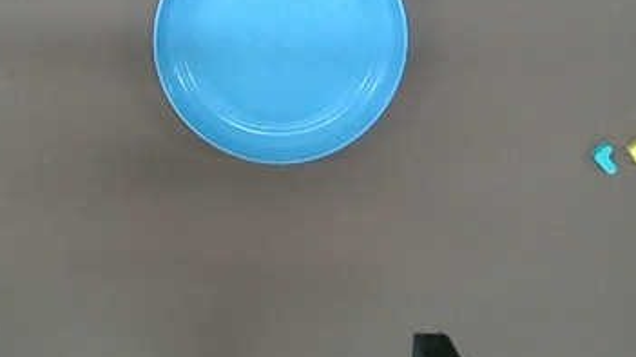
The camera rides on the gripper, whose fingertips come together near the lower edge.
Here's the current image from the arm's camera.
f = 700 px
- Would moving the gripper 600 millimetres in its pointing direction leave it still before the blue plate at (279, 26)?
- no
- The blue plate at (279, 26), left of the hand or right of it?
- right
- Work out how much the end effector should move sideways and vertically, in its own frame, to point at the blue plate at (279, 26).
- right 32 millimetres, up 73 millimetres
